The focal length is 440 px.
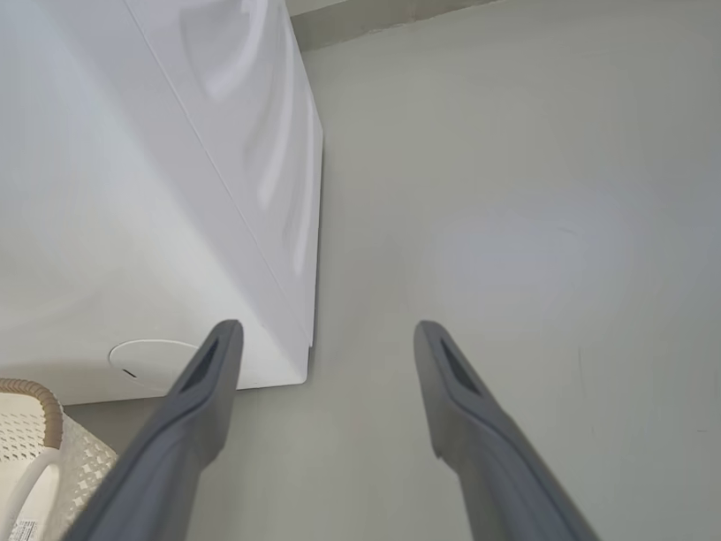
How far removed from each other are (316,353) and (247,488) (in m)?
0.135

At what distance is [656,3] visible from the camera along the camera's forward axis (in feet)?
2.190

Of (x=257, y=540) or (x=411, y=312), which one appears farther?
(x=411, y=312)

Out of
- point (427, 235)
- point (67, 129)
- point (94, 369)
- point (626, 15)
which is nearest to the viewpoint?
point (67, 129)

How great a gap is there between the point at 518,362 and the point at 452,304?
0.079 meters

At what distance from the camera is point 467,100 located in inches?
24.65

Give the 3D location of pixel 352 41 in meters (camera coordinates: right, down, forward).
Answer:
(-0.013, -0.436, 0.821)

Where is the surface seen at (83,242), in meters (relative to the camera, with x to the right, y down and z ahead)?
(-0.158, -0.016, 0.233)

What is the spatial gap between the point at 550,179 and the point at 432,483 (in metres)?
0.346

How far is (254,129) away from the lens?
0.336 meters

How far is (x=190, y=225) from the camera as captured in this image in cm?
22.9

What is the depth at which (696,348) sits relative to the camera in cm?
36.5

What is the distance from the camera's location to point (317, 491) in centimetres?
35.6

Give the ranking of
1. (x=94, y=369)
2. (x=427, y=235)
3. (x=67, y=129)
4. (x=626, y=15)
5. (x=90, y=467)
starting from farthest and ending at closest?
(x=626, y=15) > (x=427, y=235) > (x=94, y=369) > (x=90, y=467) > (x=67, y=129)

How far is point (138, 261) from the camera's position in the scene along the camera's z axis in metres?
0.248

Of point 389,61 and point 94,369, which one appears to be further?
point 389,61

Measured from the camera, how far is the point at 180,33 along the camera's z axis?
0.767 feet

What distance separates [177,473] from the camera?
6.5 cm

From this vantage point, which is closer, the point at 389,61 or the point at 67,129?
the point at 67,129

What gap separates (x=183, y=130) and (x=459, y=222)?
340 millimetres

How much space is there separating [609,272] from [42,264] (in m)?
0.456

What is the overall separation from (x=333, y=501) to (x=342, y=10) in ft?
2.584

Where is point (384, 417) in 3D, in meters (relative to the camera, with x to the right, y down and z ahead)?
(0.021, 0.127, 0.381)
